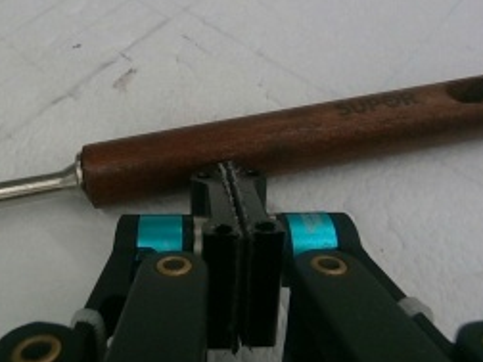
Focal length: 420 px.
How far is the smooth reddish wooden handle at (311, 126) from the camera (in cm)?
12.2
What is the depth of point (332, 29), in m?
0.142
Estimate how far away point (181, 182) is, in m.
0.101
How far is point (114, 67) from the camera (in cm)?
13.7
